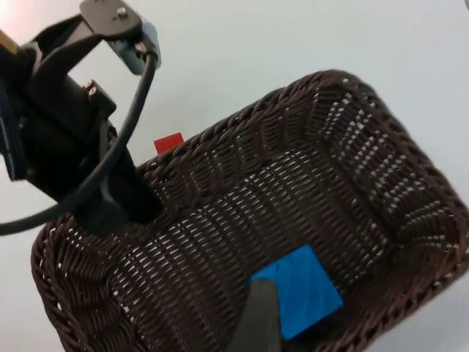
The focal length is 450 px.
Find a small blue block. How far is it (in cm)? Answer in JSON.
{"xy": [308, 296], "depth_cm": 33.5}
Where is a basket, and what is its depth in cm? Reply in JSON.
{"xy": [315, 165], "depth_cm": 44.7}
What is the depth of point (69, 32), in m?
0.263
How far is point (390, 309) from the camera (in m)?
0.297
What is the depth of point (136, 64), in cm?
27.3
